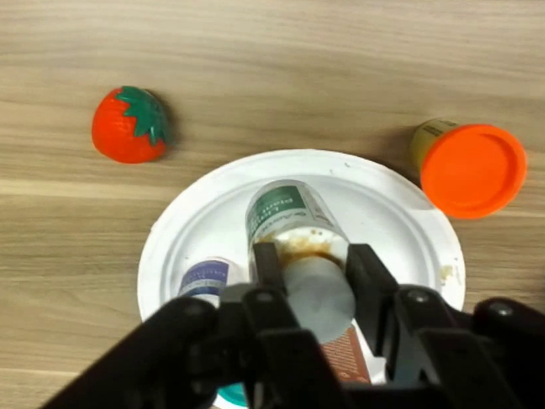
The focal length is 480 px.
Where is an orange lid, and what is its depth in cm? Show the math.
Pixel: (474, 169)
Edges: (419, 171), (526, 171)
Span in the image = 526 − 419 = 107 px
Real span ≈ 5.4 cm
Distance from the camera = focal length × real span / span in the image = 480 × 5.4 / 107 = 24.2 cm
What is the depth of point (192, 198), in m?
0.306
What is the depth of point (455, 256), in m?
0.306
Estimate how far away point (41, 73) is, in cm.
30.3
